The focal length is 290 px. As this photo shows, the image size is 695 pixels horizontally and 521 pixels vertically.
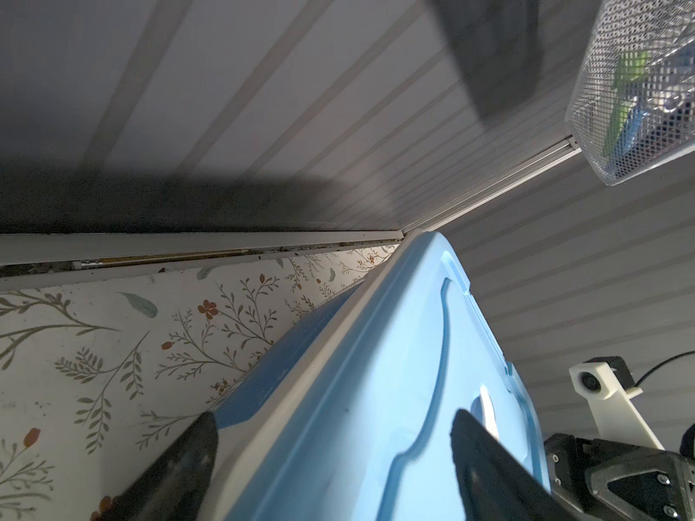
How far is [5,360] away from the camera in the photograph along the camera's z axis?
0.535 feet

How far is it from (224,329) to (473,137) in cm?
39.9

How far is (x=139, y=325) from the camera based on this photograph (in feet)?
0.738

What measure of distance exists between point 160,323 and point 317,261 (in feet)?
0.797

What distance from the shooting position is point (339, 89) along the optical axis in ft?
0.711

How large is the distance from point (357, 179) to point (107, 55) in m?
0.281

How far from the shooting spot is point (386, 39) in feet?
0.631

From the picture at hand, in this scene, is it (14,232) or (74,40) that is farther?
(14,232)

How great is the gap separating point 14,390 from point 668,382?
98.1 centimetres

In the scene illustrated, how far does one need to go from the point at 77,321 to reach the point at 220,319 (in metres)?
0.110

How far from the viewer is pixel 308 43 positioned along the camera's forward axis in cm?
17.0

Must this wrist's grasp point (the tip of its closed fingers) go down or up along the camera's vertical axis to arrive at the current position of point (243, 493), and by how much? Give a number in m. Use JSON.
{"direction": "down", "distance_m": 0.023}

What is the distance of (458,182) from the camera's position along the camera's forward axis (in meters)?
0.627

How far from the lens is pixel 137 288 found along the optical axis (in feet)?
0.763

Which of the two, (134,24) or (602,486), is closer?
(134,24)

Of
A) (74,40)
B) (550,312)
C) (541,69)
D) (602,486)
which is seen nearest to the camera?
(74,40)

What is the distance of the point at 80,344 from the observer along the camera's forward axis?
0.192 metres

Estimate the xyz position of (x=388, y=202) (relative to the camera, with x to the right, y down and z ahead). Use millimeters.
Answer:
(76, -101, 548)

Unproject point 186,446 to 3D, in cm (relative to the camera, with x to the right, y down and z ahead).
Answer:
(-4.3, 4.6, 7.5)

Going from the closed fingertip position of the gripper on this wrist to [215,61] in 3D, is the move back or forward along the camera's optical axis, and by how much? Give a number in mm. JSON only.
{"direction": "forward", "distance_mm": 61}

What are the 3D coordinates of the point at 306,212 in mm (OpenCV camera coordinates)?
(-59, -64, 415)

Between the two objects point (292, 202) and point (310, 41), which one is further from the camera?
point (292, 202)

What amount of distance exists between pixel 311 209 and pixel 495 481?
0.374 metres

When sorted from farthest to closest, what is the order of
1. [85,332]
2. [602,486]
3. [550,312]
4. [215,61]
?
[550,312]
[602,486]
[85,332]
[215,61]

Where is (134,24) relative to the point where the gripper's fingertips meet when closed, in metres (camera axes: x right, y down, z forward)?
(-0.089, -0.148, 0.030)

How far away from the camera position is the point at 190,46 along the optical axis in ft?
0.466

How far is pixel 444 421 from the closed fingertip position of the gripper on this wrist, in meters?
0.139
